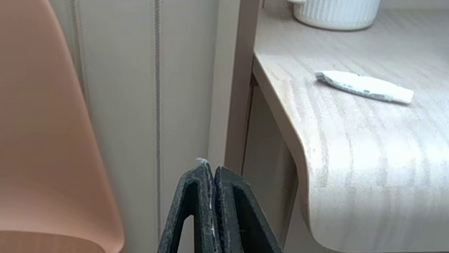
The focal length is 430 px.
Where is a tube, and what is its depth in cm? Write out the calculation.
Position in the image: (364, 87)
Edge pixels: (315, 74), (412, 98)
Size in pixels = √((412 - 315)² + (98 - 74)²) = 100 px
Real size ≈ 7.4 cm
Distance from the camera = focal length · real size / size in pixels = 430 · 7.4 / 100 = 31.8 cm
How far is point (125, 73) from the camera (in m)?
0.65
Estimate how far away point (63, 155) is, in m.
0.60
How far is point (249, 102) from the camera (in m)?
0.42
